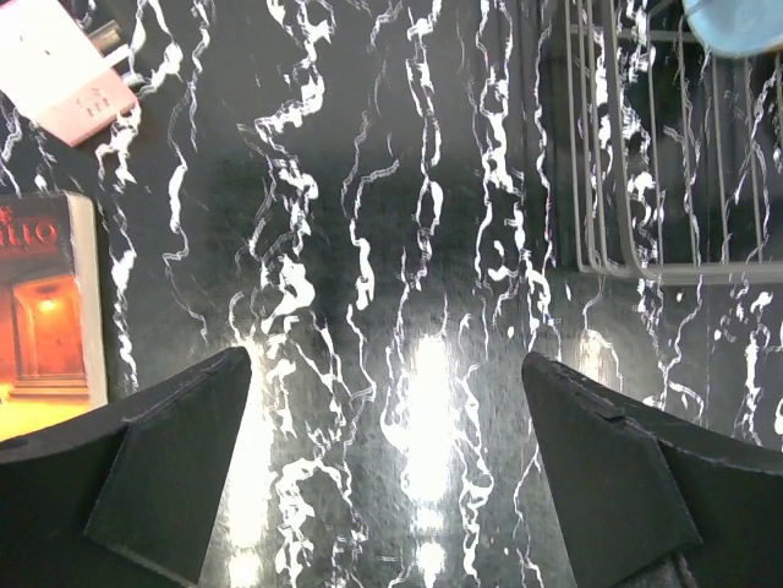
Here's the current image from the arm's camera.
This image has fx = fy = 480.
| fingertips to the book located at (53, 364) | 28.6 cm |
